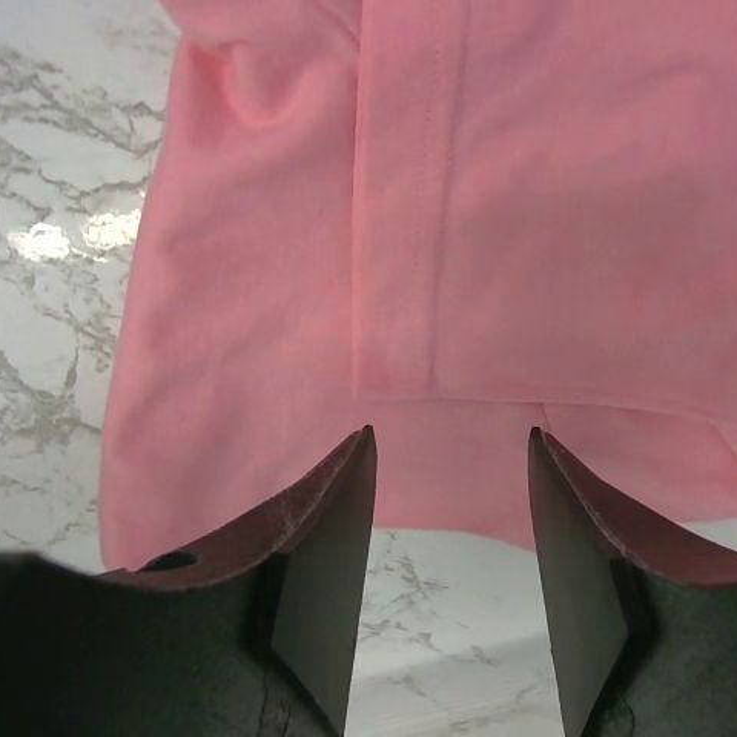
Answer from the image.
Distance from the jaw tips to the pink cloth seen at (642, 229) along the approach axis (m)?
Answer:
Around 0.067 m to go.
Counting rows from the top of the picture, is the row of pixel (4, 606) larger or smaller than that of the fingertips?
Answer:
The row number is larger for pixel (4, 606).
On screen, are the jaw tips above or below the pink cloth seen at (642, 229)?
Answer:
In the shot, the jaw tips are below the pink cloth seen at (642, 229).
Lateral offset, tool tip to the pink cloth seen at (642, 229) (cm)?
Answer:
Maybe 5.8 cm right.
